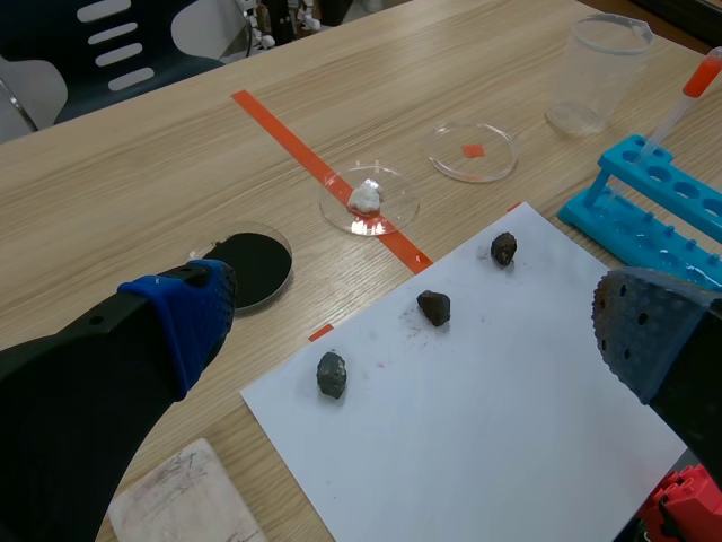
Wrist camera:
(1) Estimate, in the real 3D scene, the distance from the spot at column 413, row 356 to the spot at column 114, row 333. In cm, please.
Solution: Around 26.1 cm
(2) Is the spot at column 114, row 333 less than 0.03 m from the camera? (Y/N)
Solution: N
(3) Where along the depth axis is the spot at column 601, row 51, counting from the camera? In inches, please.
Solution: Around 15.8 in
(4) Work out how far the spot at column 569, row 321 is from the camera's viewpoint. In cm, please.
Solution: Around 33.9 cm
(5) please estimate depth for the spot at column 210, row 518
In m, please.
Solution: Around 0.243 m
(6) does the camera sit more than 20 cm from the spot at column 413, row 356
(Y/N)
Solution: Y
